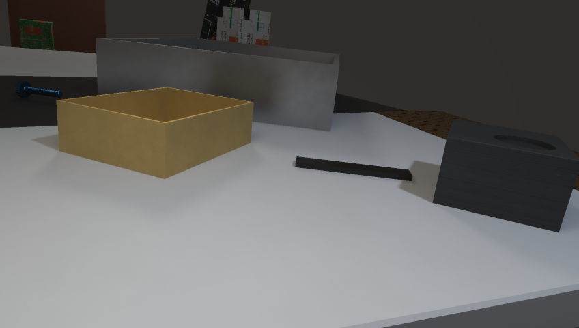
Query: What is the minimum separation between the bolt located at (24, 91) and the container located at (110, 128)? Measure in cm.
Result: approx. 14.7 centimeters
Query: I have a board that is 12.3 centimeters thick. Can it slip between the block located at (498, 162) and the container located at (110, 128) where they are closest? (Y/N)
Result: Y
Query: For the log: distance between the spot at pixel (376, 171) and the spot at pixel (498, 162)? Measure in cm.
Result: approx. 9.6 centimeters
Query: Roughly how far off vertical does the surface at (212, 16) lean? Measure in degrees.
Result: approx. 1°
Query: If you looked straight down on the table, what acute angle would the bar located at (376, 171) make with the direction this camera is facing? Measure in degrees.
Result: approx. 88°
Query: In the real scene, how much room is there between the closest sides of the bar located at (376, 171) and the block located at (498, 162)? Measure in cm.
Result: approx. 2.0 centimeters
